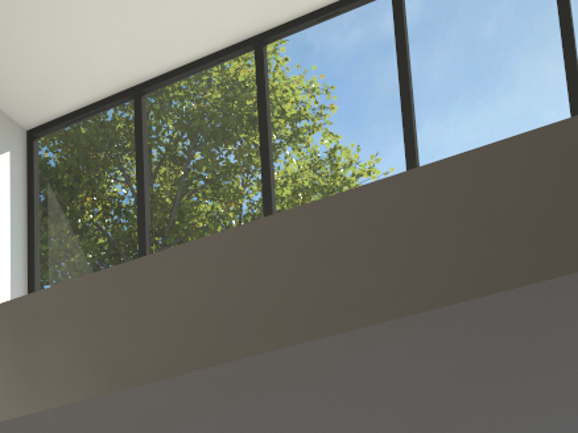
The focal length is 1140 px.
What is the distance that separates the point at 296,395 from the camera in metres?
4.30

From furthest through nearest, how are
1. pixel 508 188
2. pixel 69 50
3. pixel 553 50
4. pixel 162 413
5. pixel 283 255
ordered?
pixel 69 50 > pixel 553 50 > pixel 162 413 > pixel 283 255 > pixel 508 188

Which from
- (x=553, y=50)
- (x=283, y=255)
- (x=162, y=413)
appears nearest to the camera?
(x=283, y=255)

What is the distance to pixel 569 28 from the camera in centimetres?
671

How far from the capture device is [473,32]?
7.00 m

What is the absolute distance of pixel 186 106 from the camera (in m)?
7.71

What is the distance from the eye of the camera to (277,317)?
397 cm

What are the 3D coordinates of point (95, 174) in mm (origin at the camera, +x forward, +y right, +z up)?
(7827, -1268, 279)

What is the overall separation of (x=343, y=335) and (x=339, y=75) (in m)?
3.60

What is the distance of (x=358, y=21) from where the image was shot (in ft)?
24.2

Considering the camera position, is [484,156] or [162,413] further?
[162,413]

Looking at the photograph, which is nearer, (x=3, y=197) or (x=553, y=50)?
(x=553, y=50)

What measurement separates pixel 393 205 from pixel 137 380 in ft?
3.48

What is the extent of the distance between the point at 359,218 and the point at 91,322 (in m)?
1.07

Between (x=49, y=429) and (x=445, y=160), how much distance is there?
1.78 meters

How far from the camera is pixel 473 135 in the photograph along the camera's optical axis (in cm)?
672

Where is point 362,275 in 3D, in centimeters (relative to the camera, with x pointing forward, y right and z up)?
(390, 24, -19)

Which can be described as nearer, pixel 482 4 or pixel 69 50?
pixel 482 4

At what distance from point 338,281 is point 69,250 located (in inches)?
160

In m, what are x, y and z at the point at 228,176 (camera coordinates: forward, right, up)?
(7.34, -0.37, 0.23)

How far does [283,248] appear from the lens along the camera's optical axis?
4085 millimetres

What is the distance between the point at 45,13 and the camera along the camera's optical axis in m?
7.28

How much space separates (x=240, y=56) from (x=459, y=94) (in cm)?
151
